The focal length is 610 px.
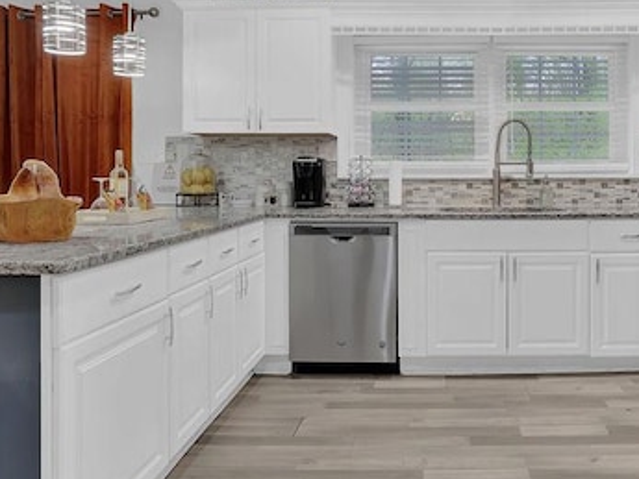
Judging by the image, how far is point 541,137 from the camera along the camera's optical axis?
392 cm

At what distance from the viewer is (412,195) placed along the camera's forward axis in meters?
4.03

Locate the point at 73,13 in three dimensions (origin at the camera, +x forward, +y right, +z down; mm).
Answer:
(2592, -973, -917)

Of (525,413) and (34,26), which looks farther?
(34,26)

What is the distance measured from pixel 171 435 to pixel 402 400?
1.22 metres

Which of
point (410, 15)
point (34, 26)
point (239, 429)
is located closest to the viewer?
point (239, 429)

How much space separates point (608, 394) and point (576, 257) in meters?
0.73

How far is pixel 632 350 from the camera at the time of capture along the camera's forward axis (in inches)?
127

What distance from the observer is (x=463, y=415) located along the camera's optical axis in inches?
114

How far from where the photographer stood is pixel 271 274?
358 centimetres

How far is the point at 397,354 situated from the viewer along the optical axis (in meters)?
3.53

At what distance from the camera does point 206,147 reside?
14.1ft

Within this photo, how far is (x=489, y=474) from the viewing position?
7.63ft

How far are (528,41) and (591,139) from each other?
80 centimetres

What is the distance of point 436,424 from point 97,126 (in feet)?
9.65

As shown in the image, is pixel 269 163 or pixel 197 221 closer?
pixel 197 221

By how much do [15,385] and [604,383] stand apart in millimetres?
2725

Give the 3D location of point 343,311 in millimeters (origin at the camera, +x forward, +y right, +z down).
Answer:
(3533, 150, 401)

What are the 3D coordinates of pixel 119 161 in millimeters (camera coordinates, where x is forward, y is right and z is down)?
(3183, -955, -392)

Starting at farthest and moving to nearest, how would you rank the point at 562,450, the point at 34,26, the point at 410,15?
the point at 34,26 → the point at 410,15 → the point at 562,450

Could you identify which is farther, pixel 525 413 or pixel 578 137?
pixel 578 137

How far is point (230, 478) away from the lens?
2.47 metres

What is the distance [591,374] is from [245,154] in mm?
2587
